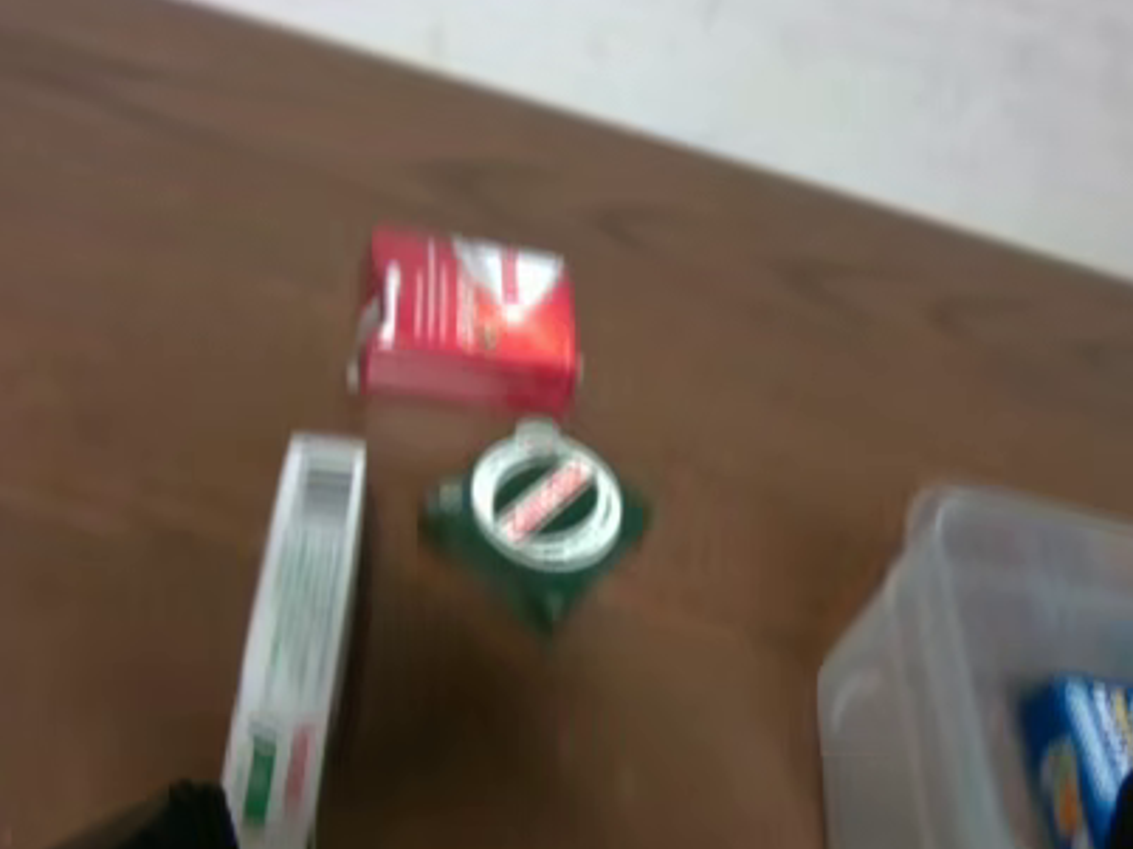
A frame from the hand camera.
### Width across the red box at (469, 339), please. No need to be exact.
Approx. 9 centimeters.

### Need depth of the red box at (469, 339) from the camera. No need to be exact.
Approx. 37 centimeters.

